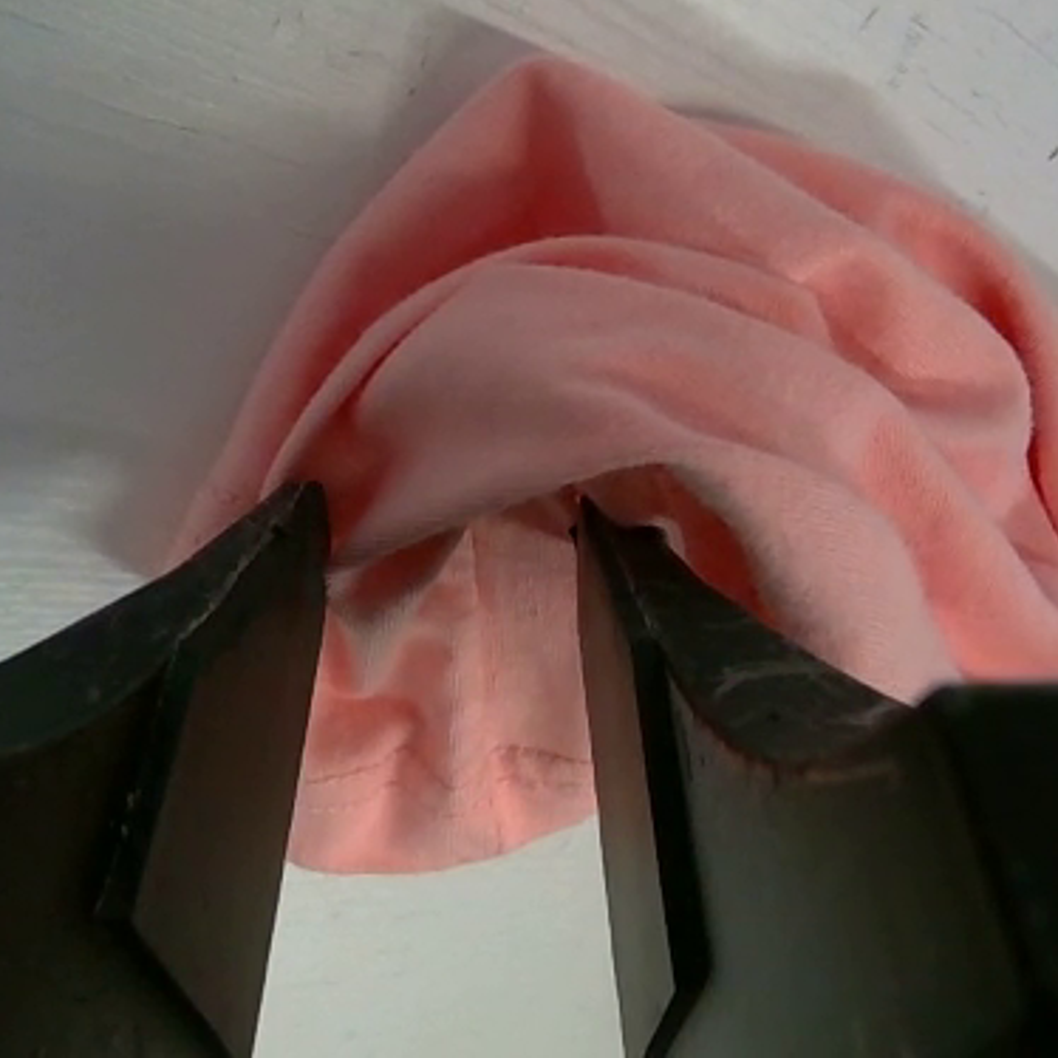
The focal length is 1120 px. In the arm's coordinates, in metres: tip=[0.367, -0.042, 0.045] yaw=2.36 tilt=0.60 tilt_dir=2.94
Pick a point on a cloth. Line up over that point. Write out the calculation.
Cloth: at (719, 329)
Going straight down, the gripper lands at: (448, 514)
Gap right in the picture ≈ 0.028 m
Gap up in the picture ≈ 0.028 m
Picture right, in the arm's axes = (cos(yaw), sin(yaw)) = (cos(2.36), sin(2.36)) = (-0.710, 0.704)
Picture up, in the arm's axes = (-sin(yaw), cos(yaw)) = (-0.704, -0.710)
Move = gap right · picture right + gap up · picture up = 0.028 · (-0.710, 0.704) + 0.028 · (-0.704, -0.710) = (-0.040, 0.000) m
New position = tip + move = (0.367, -0.042) + (-0.040, 0.000) = (0.327, -0.042) m
Distance to move = √((-0.040)² + 0.000²) = 0.040 m
Lined up before moving (within 0.02 m)? 0.040 ≥ 0.02, so no
